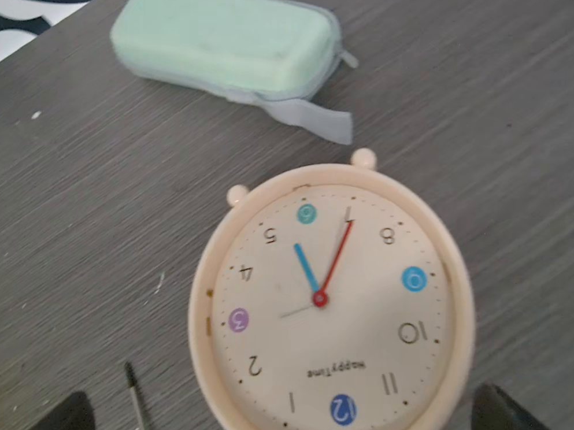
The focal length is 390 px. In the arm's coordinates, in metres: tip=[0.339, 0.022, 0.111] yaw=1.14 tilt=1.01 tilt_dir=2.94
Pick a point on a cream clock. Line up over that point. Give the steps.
Cream clock: at (331, 311)
Spot straight below the gripper: (350, 401)
Offset right in the image ≈ -0.006 m
Offset up in the image ≈ 0.034 m
Image right, in the arm's axes = (cos(yaw), sin(yaw)) = (cos(1.14), sin(1.14)) = (0.418, 0.909)
Image up, in the arm's axes = (-sin(yaw), cos(yaw)) = (-0.909, 0.418)
Move = offset right × image right + offset up × image up = -0.006 × (0.418, 0.909) + 0.034 × (-0.909, 0.418) = (-0.033, 0.009) m
Goal = tip + move = (0.339, 0.022) + (-0.033, 0.009) = (0.306, 0.031) m
Length of the move = √((-0.033)² + 0.009²) = 0.034 m
Lined up to begin with (within 0.02 m)? 0.034 ≥ 0.02, so no
